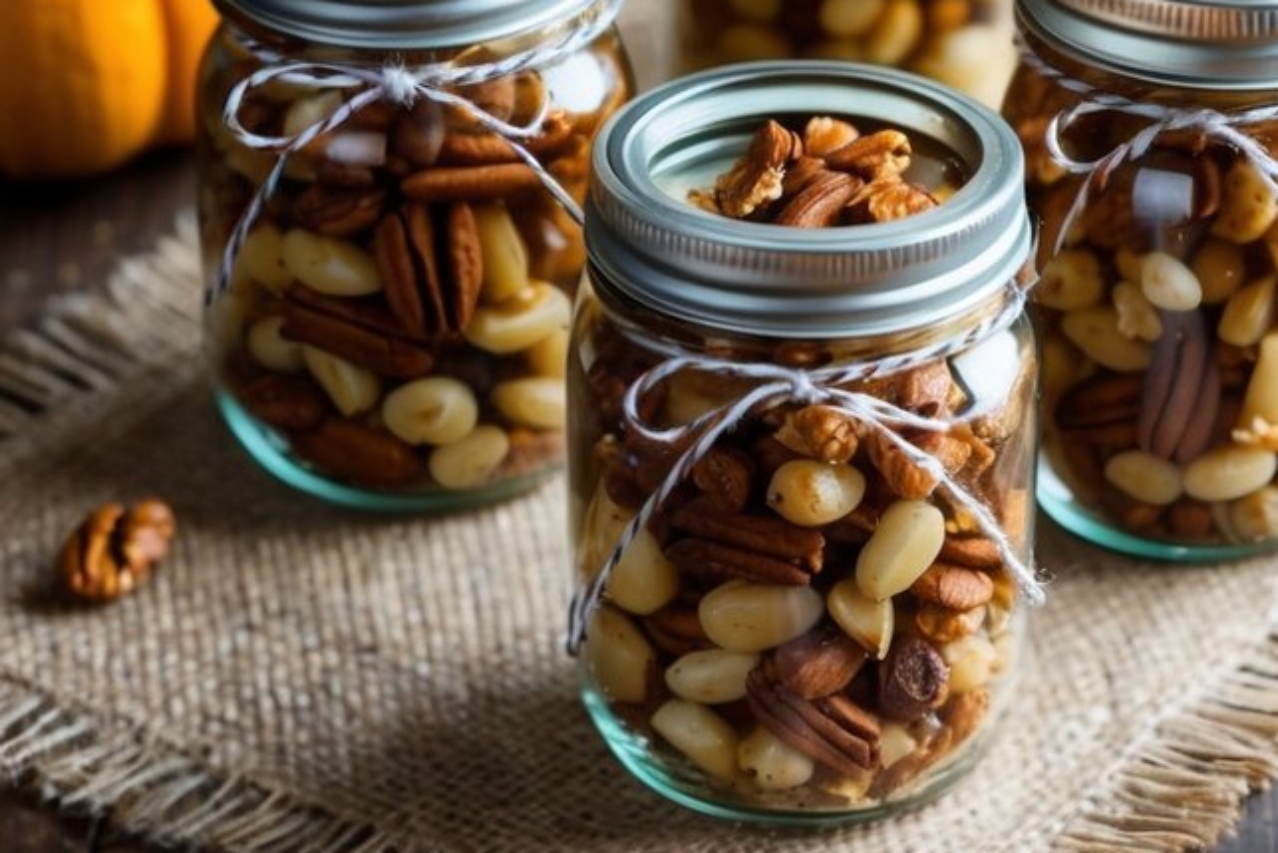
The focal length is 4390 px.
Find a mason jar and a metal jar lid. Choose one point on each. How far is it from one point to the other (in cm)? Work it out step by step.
Mason jar: at (799, 456), depth ≈ 68.2 cm
Metal jar lid: at (798, 263), depth ≈ 67.6 cm
Gap in the image plane ≈ 3.0 cm
Depth gap = 68.2 - 67.6 = 0.6 cm
Total distance = √(gap in the image plane² + depth gap²) = √(3.0² + 0.6²) = 3.1 cm
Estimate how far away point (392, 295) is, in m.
0.755
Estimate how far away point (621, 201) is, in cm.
69.4
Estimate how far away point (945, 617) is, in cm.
69.5
